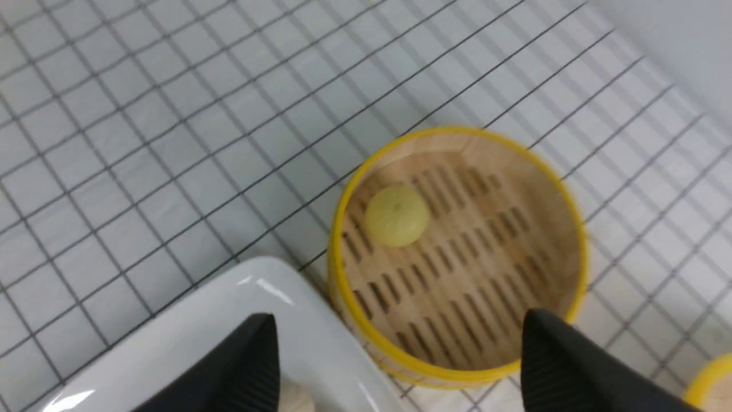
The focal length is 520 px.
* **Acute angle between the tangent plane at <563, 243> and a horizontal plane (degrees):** 62
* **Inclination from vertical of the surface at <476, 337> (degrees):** 82
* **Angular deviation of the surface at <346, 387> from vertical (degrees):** 82
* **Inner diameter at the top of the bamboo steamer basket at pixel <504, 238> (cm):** 21.6
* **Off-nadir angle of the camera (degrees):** 25
